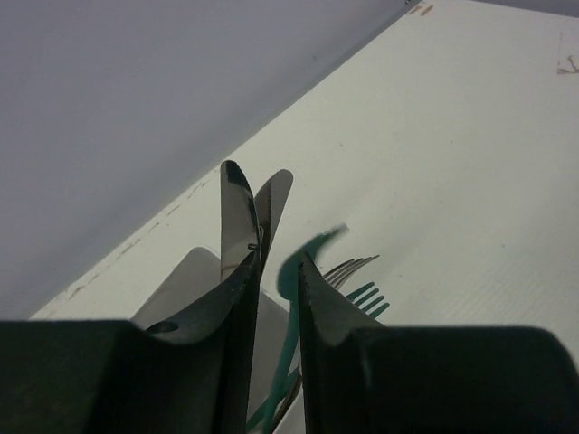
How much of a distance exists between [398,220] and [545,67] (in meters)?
0.27

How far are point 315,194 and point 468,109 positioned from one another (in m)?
0.20

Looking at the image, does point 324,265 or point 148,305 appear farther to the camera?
point 324,265

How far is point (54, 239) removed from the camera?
423mm

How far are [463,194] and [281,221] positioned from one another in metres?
0.19

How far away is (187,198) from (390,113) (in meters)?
0.28

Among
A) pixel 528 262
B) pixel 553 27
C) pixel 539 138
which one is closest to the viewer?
pixel 528 262

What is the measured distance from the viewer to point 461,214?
0.34 m

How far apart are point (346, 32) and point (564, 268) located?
446 mm

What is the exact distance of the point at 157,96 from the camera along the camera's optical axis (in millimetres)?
412

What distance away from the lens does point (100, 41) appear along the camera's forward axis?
346 millimetres

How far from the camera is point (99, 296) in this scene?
0.40 m

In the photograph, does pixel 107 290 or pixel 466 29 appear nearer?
pixel 107 290

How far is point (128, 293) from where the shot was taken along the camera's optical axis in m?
0.39

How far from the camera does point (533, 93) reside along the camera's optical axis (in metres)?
0.40

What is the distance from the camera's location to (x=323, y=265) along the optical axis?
34.4cm

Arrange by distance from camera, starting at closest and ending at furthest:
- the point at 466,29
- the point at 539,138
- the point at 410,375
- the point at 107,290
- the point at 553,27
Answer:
the point at 410,375, the point at 539,138, the point at 107,290, the point at 553,27, the point at 466,29

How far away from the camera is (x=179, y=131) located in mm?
454

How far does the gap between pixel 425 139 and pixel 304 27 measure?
243 mm

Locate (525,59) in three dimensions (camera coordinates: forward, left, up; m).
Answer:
(0.429, -0.283, 0.198)

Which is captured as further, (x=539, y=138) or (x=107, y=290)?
(x=107, y=290)

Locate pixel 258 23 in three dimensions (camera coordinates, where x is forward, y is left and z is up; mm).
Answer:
(445, 47, 249)

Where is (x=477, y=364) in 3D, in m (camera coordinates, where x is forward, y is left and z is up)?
(0.036, -0.019, -0.015)
